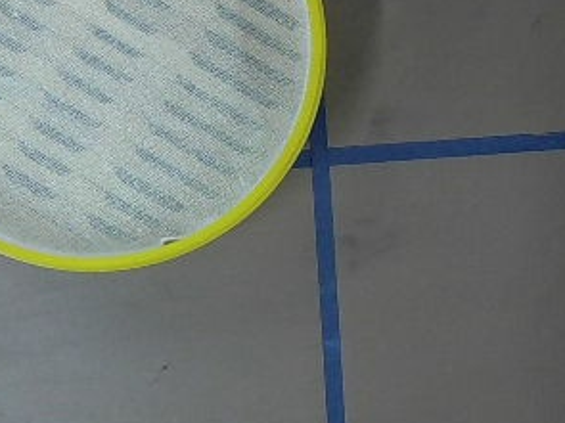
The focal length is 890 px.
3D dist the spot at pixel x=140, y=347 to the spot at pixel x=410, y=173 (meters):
0.18
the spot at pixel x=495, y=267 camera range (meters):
0.49
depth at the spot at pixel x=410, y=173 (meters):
0.48
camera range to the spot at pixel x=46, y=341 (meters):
0.50
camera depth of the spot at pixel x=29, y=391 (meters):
0.50
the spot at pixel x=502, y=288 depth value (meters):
0.49
